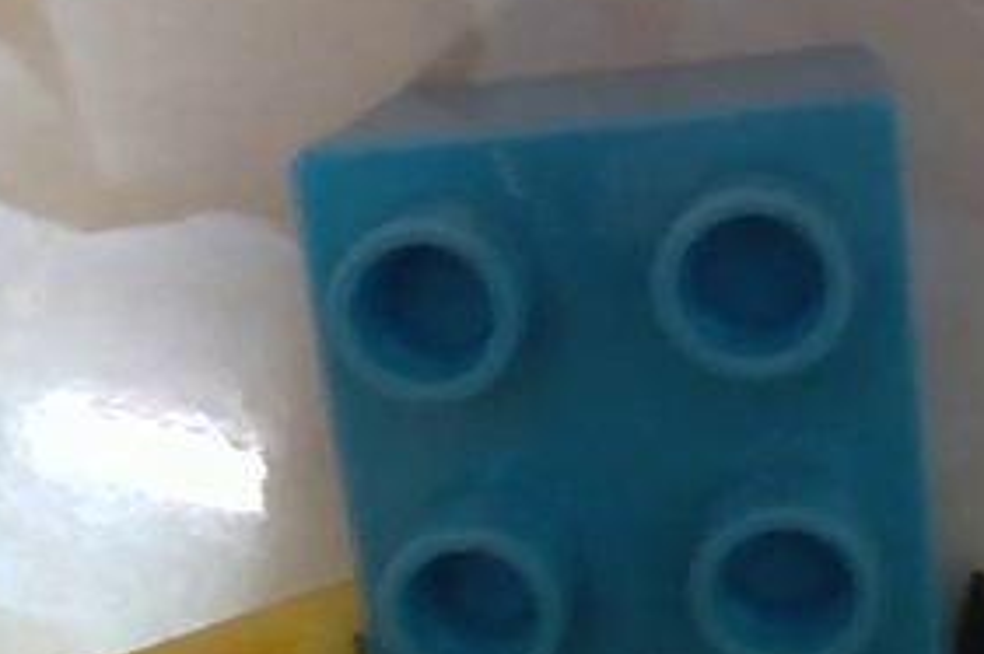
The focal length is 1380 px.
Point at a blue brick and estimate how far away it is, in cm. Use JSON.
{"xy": [614, 323], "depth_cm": 7.2}
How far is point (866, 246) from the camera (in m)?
0.071
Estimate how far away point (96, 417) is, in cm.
9.5
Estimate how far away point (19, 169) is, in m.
0.092
